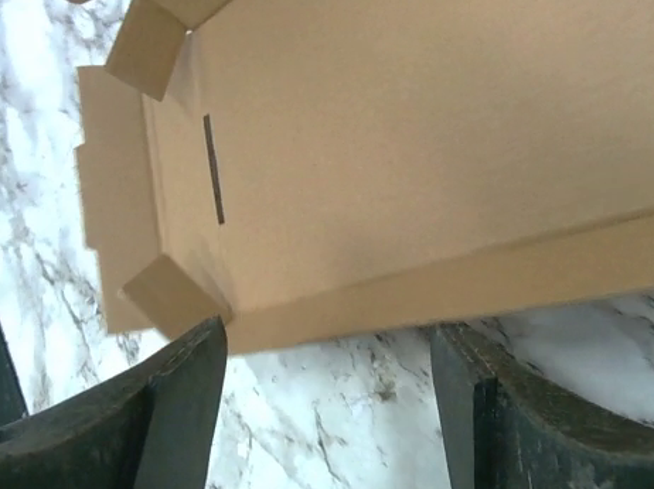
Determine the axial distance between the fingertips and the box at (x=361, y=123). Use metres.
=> Around 0.075 m.
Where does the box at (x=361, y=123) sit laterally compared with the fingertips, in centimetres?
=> 1.1 cm to the right.
